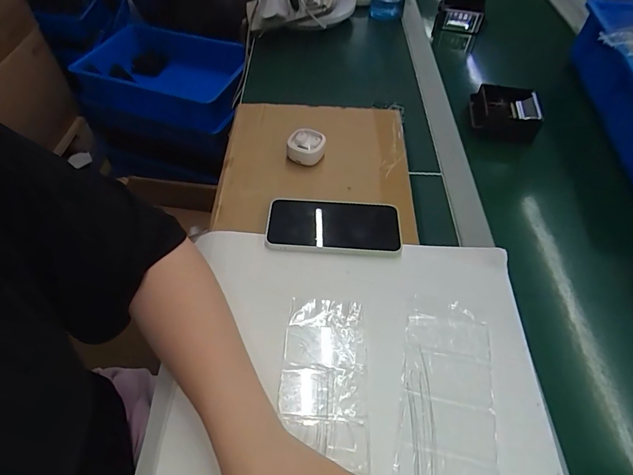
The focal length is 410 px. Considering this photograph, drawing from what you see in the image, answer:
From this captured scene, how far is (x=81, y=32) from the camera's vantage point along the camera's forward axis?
181.8 cm

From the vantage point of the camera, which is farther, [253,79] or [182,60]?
[182,60]

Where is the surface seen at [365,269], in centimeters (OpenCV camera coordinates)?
(5.4, 3.6, 46.2)

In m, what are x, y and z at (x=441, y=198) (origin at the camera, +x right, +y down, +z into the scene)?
(0.168, -0.053, 0.560)

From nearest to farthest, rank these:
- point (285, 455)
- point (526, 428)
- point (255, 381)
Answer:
1. point (285, 455)
2. point (255, 381)
3. point (526, 428)

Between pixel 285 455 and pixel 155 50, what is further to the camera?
pixel 155 50

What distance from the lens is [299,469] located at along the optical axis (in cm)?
29.4

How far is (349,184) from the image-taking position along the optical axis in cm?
55.3

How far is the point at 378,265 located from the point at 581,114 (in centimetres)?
51.1

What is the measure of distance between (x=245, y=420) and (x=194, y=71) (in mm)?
1074

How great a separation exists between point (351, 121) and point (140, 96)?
0.641 metres

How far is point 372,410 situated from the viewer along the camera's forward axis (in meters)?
0.370

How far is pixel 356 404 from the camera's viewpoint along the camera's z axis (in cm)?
37.1

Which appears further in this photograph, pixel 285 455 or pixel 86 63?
pixel 86 63

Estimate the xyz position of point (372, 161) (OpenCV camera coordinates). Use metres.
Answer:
(0.078, -0.107, 0.583)

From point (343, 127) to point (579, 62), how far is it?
44.6cm

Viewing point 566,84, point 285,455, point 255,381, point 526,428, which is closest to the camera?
point 285,455

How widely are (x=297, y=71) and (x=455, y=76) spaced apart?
43.6 cm

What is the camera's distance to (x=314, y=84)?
862 millimetres

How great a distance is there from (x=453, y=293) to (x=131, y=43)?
1.208 metres

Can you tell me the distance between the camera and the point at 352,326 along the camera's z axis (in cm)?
41.8

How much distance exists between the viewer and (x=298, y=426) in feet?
1.178

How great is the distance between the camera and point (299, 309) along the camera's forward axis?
42.6 centimetres
